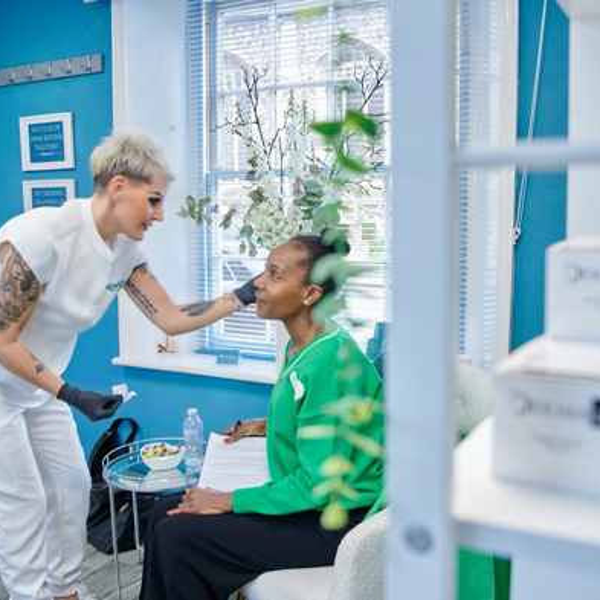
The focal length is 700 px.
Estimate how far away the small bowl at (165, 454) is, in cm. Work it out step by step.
Opposite edges: (140, 453), (184, 453)
True span ≈ 15.0 cm
Span in the image = 184 - 140 = 44 px
Depth = focal length · true span / span in the image = 700 · 15.0 / 44 = 238.6 cm
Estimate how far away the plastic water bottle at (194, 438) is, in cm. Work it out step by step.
Opposite edges: (192, 407), (195, 476)
True span ≈ 25.0 cm
Span in the image = √((195 - 192)² + (476 - 407)²) = 69 px
Depth = focal length · true span / span in the image = 700 · 25.0 / 69 = 253.6 cm
